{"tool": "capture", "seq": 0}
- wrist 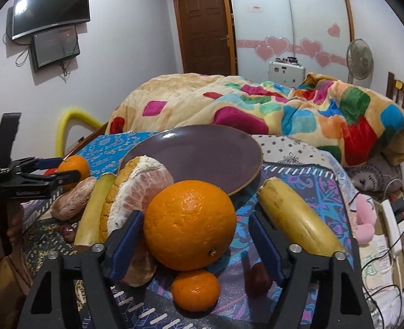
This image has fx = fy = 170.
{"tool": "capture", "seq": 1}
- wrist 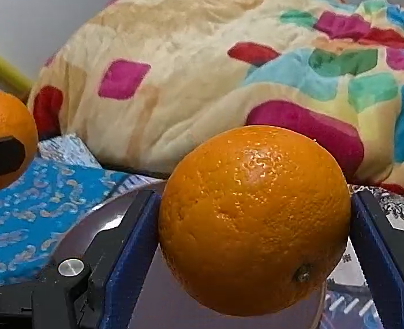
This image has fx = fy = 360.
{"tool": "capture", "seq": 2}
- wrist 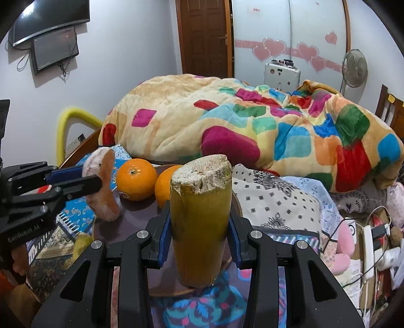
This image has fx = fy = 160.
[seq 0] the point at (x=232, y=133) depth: 27 centimeters.
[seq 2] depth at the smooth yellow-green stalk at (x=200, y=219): 8 centimeters.
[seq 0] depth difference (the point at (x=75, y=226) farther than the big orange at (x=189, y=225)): 7 centimeters.
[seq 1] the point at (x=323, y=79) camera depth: 52 centimeters.
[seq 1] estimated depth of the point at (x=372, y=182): 43 centimeters.
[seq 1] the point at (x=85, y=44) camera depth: 72 centimeters.
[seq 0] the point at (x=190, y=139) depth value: 29 centimeters.
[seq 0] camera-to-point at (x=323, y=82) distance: 60 centimeters.
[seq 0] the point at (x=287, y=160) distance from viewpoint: 23 centimeters.
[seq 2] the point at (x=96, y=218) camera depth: 18 centimeters.
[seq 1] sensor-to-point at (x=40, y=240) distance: 30 centimeters.
